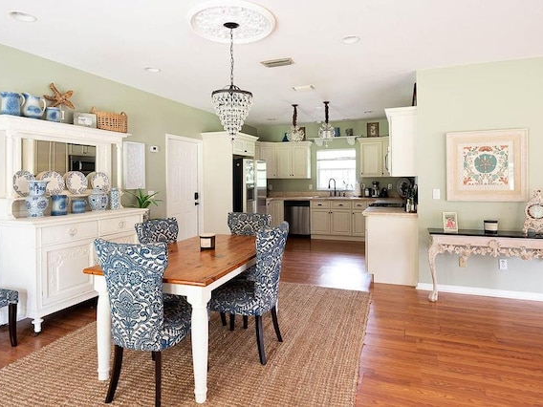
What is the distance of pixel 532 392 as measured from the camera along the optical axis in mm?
2133

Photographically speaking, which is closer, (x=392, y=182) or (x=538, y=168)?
(x=538, y=168)

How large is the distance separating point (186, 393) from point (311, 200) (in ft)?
19.4

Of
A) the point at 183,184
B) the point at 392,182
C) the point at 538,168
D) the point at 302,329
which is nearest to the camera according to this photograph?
the point at 302,329

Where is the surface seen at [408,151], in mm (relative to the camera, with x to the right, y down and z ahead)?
(1716, -651, 4397)

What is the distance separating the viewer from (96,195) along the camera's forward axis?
396cm

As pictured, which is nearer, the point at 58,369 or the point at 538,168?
the point at 58,369

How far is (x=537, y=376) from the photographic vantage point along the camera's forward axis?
2.30m

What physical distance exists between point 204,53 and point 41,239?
228 cm

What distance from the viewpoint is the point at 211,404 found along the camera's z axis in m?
2.09

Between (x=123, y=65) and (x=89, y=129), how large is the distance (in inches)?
31.2

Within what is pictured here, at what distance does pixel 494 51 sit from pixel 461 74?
1.51 ft

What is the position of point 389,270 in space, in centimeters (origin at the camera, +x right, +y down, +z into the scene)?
(150, 85, 446)

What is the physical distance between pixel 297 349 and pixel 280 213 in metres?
5.41

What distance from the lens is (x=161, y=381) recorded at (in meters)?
2.17

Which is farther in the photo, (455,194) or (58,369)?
(455,194)

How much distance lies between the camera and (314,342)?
2.88m

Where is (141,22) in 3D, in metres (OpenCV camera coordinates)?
(-1.03, -1.44, 2.85)

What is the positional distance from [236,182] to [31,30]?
154 inches

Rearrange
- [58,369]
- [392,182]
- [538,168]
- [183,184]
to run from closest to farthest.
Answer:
[58,369] → [538,168] → [183,184] → [392,182]

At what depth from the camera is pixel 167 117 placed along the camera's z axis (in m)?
5.42

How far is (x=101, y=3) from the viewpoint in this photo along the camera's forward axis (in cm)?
255

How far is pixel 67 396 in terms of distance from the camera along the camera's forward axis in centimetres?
219
